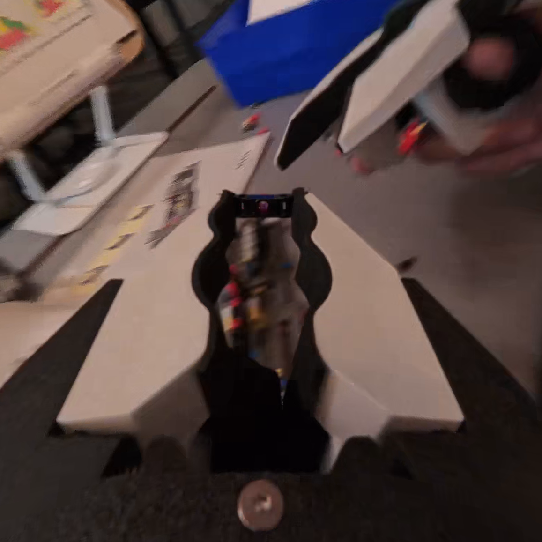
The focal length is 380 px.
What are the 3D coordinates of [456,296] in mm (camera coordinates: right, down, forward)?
(108, 14, 224)

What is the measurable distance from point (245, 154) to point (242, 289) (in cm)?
22.6

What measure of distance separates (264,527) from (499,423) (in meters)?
0.042

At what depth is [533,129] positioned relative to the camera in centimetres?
19.0

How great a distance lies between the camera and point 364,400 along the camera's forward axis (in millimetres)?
69

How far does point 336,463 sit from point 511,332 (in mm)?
180

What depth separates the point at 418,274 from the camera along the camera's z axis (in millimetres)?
243

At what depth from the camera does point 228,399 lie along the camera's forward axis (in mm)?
208

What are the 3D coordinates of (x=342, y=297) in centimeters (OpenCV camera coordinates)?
(1.7, 0.6, 9.0)

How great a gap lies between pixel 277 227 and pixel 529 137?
0.598 ft

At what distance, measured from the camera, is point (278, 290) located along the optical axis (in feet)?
0.888

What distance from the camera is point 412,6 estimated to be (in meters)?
0.184

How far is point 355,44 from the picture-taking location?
42.1 centimetres

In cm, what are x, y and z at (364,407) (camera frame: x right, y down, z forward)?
(1.6, 2.3, 6.8)

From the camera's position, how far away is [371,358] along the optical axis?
0.076 meters

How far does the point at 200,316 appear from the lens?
0.085m
